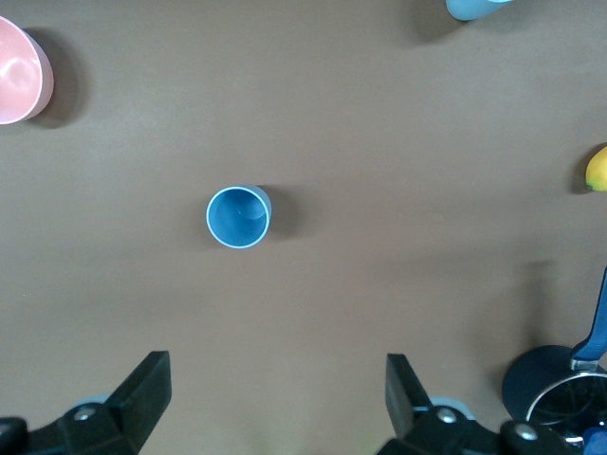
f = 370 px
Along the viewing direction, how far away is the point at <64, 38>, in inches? 20.2 inches or so.
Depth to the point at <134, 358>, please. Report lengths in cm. 63.1 centimetres.
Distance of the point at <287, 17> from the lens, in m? 0.496 metres.
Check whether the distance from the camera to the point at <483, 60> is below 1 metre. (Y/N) Y
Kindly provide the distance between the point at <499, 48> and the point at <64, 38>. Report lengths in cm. About 60.5 centimetres, straight-line.
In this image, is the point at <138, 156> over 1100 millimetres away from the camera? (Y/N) N
